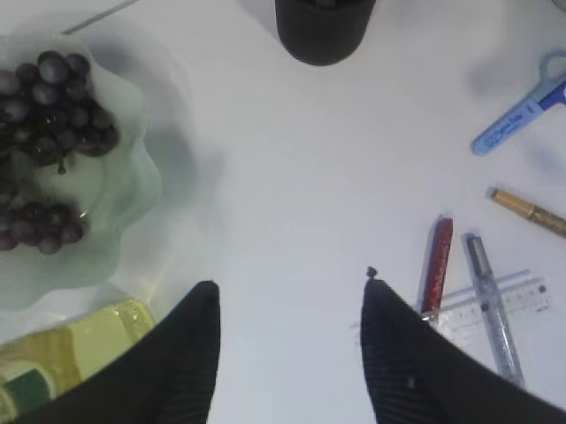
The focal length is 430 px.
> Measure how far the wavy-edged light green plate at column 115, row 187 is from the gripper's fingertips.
~310 millimeters
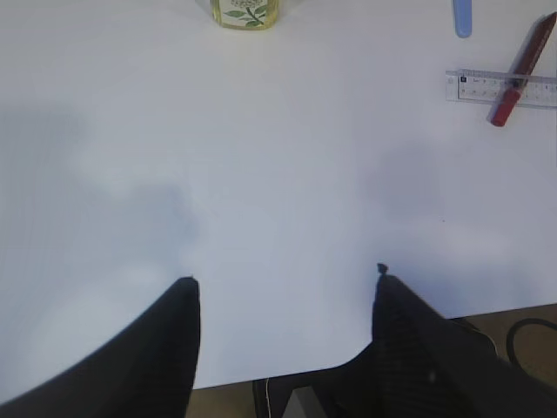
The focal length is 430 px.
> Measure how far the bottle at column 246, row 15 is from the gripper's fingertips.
~313 millimeters
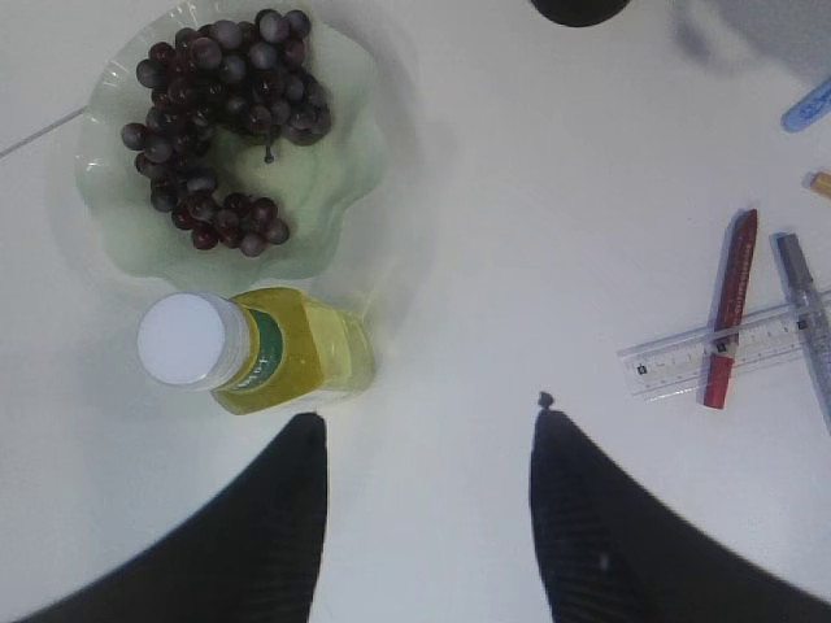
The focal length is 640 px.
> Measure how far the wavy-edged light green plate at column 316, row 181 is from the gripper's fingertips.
~382 millimeters
